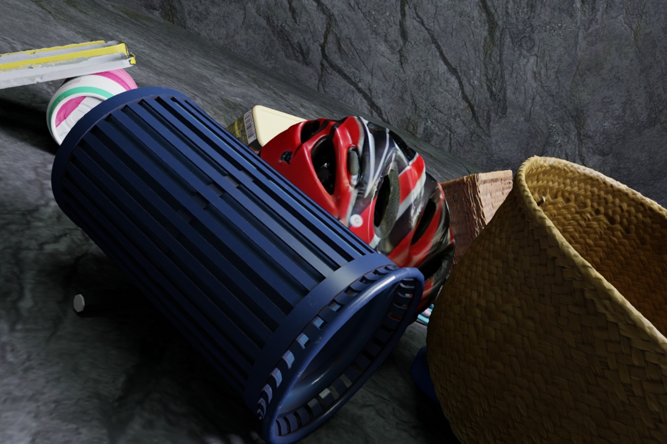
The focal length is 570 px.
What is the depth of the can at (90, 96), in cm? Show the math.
Endpoints: (49, 131), (127, 73)
Physical size ≈ 11.7 cm
Apparent size = √((127 − 49)² + (131 − 73)²) = 97 px
Depth = focal length × physical size ÷ apparent size = 570 × 11.7 ÷ 97 = 68.8 cm
